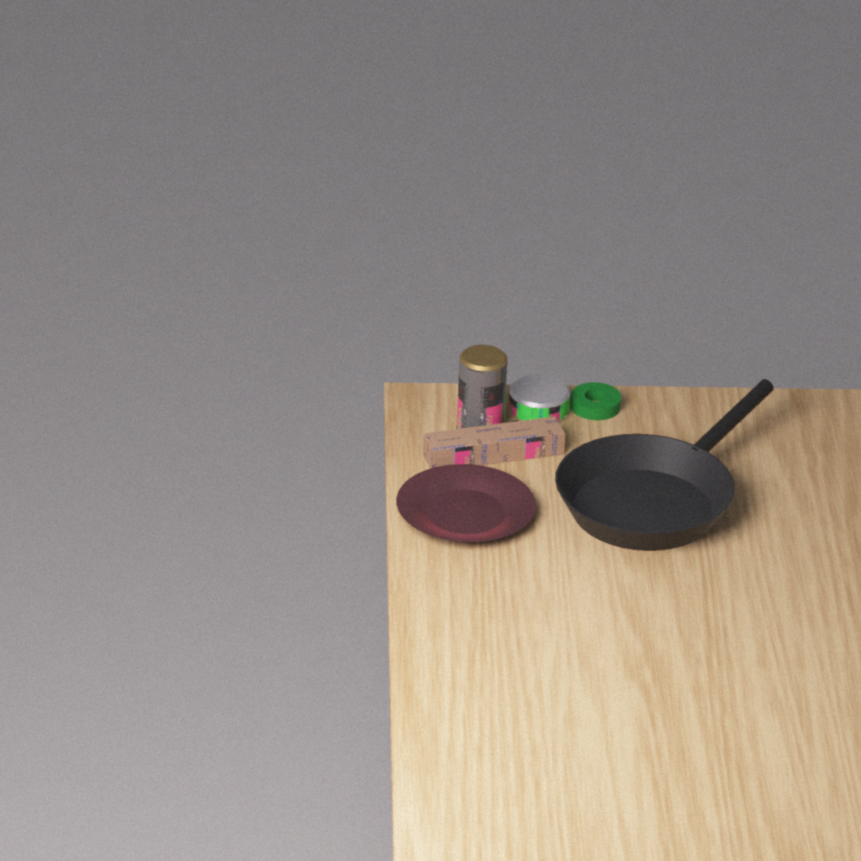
How far into the scene is the plate at (466,503), counting from the camera in m?
Answer: 4.60 m
depth from camera for the spot at (670,540)
Answer in m.
Answer: 4.51 m
Tell me how far into the scene the can at (539,398) sits, measured from the camera. Answer in m.
Answer: 4.77 m
what is distance of the spot at (702,515) to the camera
Answer in m.
Answer: 4.60 m
Let me know the depth of the spot at (678,467). Answer in m.
Answer: 4.67 m
Work out how far the spot at (430,442) is from the camera's viewpoint. Answer in m.
Answer: 4.67 m
What depth would a depth sensor at the camera report for the spot at (408,480) in m?
Answer: 4.62 m
Please tell me the depth of the spot at (575,517) as seen from the camera. Answer in m.
Answer: 4.55 m
